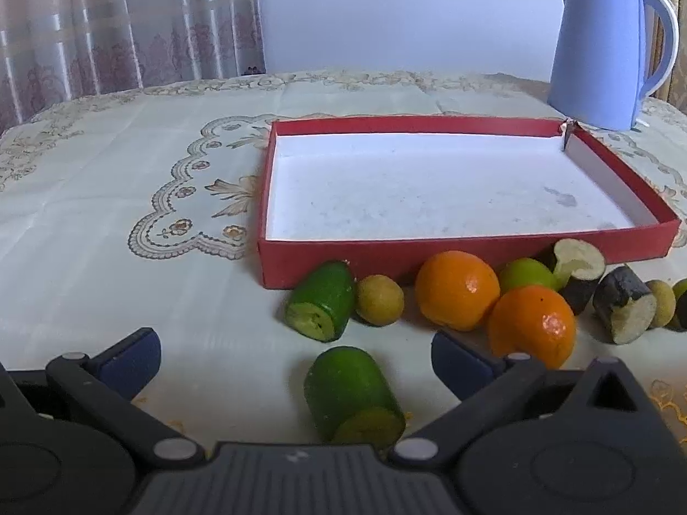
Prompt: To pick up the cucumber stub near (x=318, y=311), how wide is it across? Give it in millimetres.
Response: 30 mm

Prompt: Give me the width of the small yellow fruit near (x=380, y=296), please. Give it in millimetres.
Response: 24 mm

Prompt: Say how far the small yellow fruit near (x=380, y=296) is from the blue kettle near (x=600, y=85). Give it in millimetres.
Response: 506 mm

